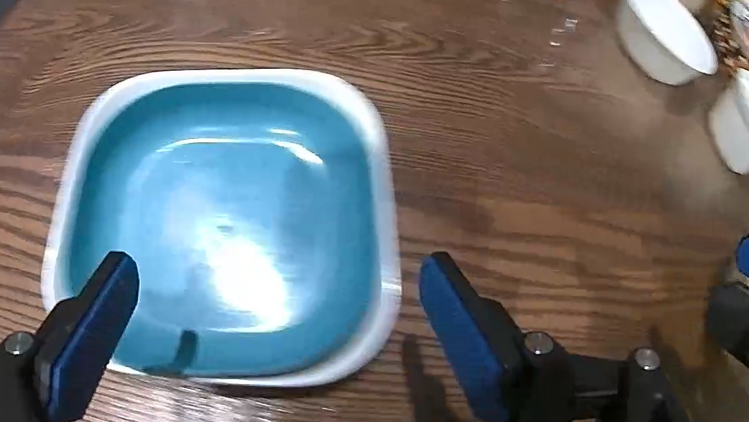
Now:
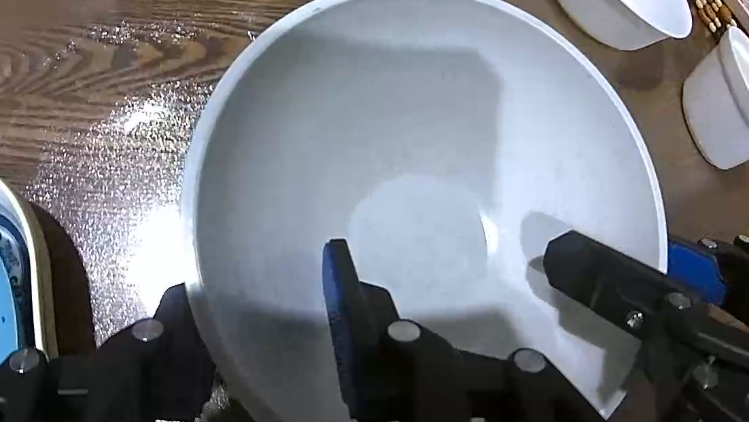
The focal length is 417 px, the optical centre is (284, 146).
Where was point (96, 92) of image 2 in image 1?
[361, 56]
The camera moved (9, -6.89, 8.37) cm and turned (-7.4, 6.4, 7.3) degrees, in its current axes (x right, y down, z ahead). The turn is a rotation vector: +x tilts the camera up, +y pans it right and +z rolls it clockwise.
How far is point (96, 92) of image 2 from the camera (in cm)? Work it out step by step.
In image 1: (361, 56)
Lens distortion: too large to triangulate
Depth ≈ 16.3 cm
